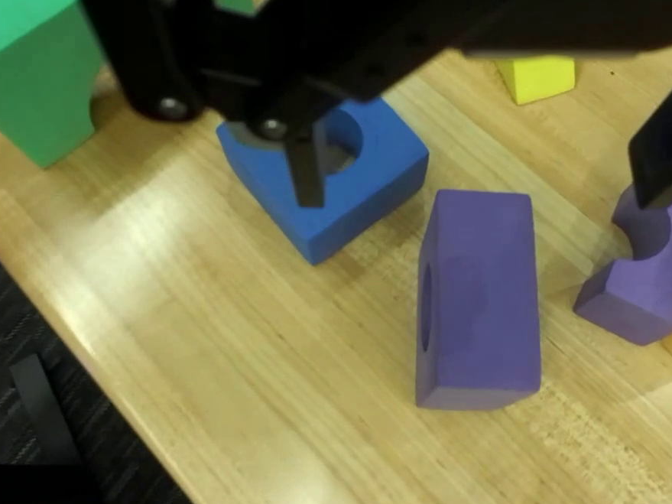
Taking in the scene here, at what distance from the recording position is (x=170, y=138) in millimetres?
274

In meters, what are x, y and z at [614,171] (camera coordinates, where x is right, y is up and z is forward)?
(0.135, 0.039, 0.266)

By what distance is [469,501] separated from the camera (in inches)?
8.56

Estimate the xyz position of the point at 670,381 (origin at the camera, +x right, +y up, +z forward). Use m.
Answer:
(0.143, -0.055, 0.233)

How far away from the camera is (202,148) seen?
271 millimetres

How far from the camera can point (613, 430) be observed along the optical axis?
0.742ft

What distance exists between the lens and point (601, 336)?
0.786 feet

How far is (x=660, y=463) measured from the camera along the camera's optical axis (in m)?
0.22

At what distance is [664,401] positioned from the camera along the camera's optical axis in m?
0.23

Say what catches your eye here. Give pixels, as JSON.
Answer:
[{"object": "green arch", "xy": [20, 66]}, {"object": "yellow wedge", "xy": [537, 80]}]

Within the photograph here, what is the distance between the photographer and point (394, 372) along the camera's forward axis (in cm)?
23.5
